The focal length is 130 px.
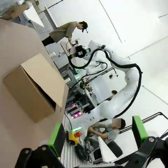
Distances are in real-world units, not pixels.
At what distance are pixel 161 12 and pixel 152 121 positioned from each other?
3.799 meters

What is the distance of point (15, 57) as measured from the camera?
1.549 feet

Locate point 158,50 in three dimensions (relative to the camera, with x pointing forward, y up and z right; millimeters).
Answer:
(4028, 1262, 2741)

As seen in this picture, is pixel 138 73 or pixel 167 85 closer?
pixel 138 73

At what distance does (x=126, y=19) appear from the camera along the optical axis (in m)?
3.639

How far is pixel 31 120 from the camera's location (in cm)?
38.7

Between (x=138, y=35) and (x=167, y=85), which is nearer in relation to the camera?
(x=167, y=85)

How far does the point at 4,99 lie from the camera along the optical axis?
1.003 ft

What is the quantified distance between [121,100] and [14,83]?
80.9cm

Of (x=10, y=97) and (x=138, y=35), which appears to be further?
(x=138, y=35)

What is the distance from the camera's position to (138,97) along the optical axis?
3712mm

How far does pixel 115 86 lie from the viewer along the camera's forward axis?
11.648 feet

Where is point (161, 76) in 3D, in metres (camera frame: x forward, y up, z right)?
(3.954, 0.294, 2.775)

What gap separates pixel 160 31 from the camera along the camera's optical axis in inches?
148.24

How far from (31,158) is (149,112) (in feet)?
11.360

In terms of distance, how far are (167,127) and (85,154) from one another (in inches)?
93.66

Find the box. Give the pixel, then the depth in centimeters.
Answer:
(35, 87), 35.4 centimeters

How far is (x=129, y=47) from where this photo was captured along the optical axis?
3987mm
